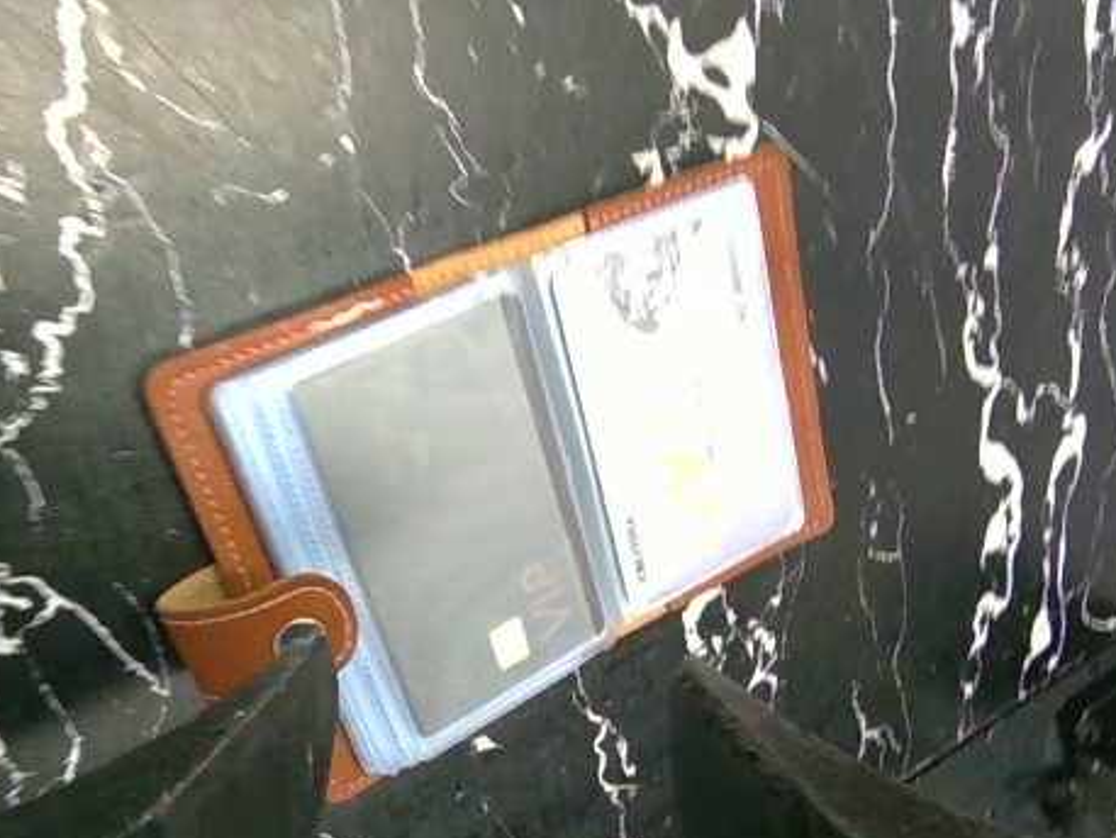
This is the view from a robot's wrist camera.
If the white credit card near (x=659, y=293) tows the grey card near (x=420, y=427) behind it, which way is the pair heading in the image, right or left?
Answer: right
Listing them right to left as the camera sees them, which should I name first, the grey card near (x=420, y=427) or the white credit card near (x=659, y=293)?
Answer: the white credit card
Suppose the robot's fingers can barely span the card holder near (x=481, y=464). Would they span the grey card near (x=420, y=427)?
Answer: yes
To fill a windowsill from end to end, which would you need a greater number of, the card holder near (x=481, y=464) or the grey card near (x=420, y=427)?
Answer: the grey card
